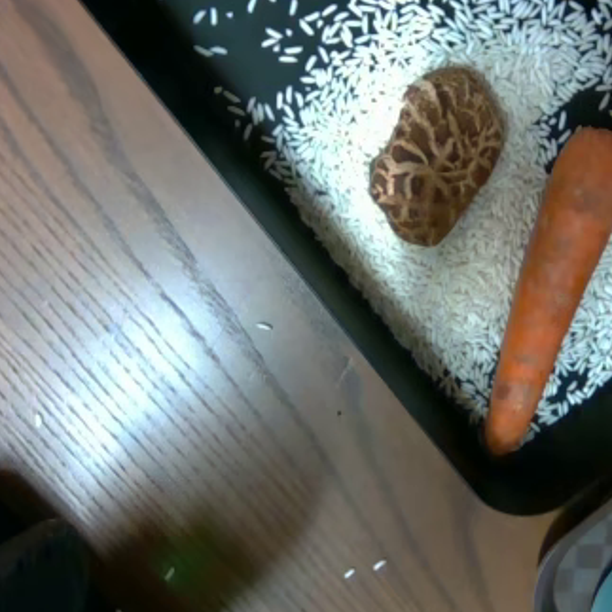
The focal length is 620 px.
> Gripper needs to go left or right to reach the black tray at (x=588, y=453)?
right
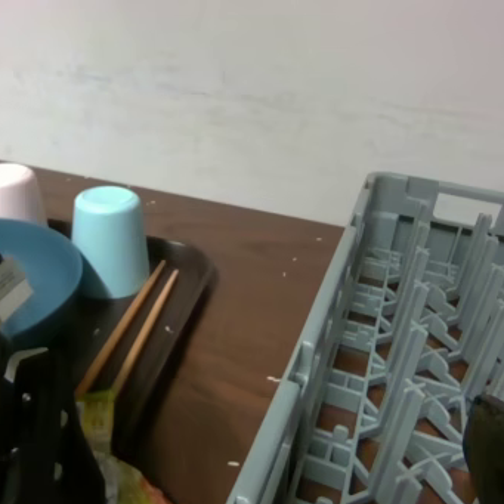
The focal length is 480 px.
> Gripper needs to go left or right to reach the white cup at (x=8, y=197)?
left
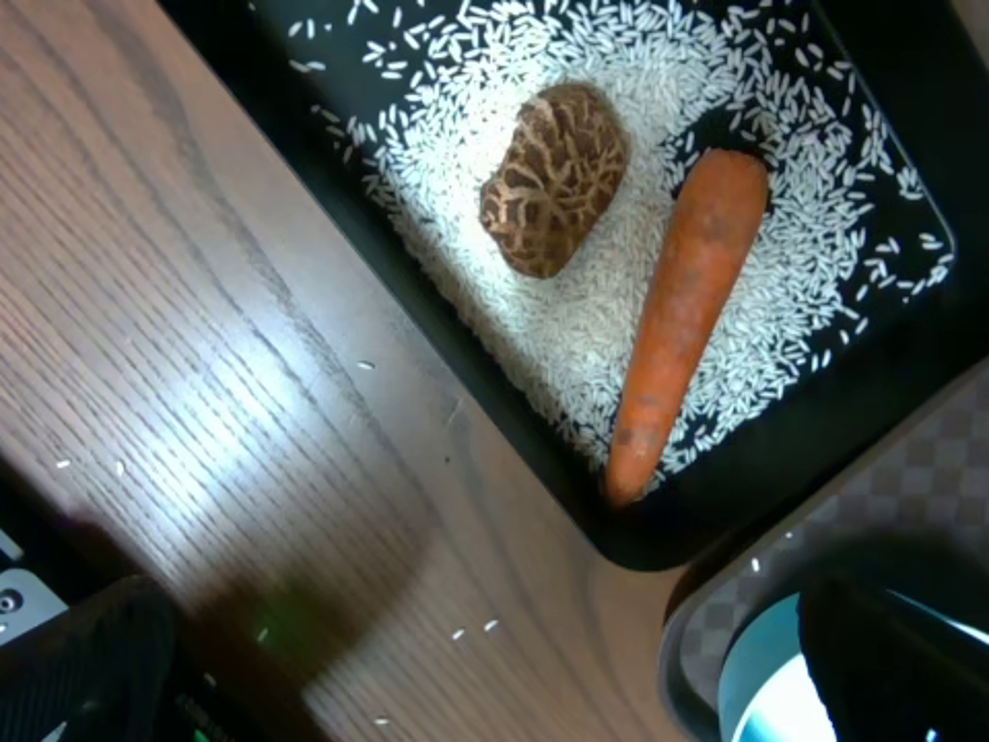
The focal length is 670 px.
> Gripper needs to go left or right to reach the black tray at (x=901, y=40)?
right
